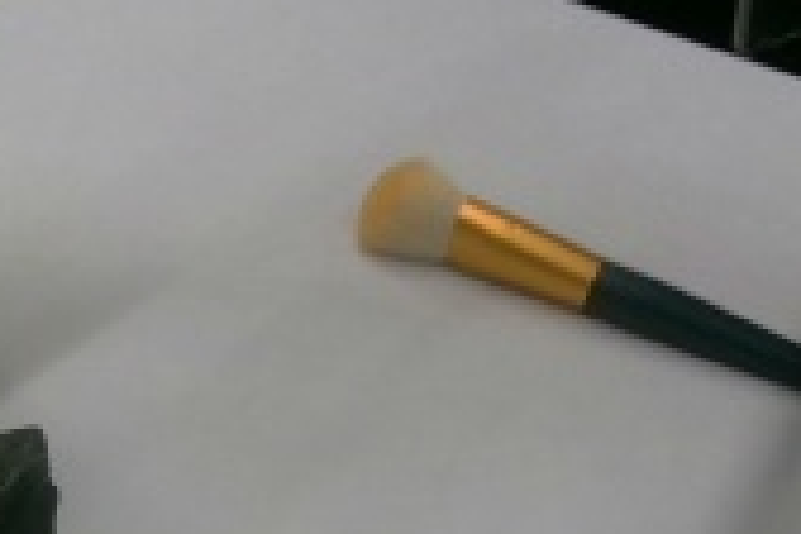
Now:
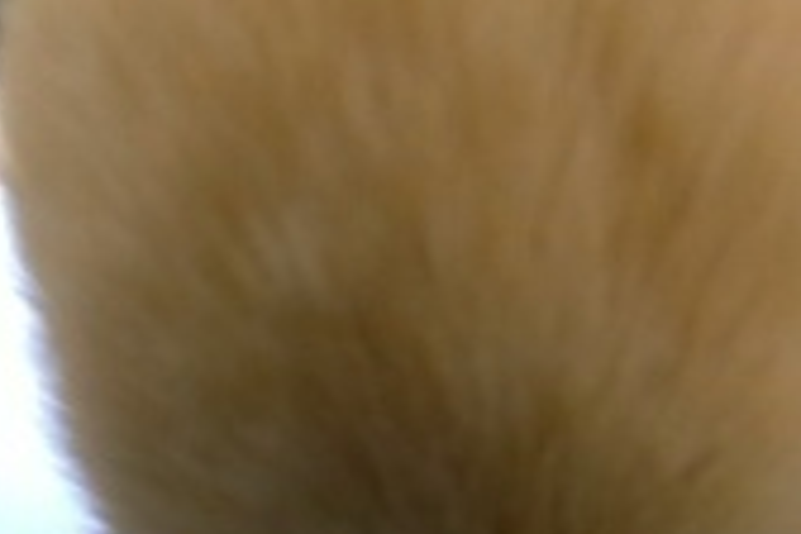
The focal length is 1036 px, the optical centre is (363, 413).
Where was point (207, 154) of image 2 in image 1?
out of view
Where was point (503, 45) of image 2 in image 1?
out of view
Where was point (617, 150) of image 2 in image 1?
out of view
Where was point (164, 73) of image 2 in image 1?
out of view
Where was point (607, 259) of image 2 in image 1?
out of view
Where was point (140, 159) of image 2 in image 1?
out of view
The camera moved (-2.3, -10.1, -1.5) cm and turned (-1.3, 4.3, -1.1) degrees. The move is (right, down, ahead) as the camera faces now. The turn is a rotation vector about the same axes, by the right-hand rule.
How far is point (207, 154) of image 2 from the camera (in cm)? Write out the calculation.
Match in image 1: out of view, so can't triangulate
Depth ~ 4.7 cm
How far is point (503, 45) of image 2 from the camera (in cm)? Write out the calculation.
Match in image 1: out of view, so can't triangulate
Depth ~ 4.5 cm
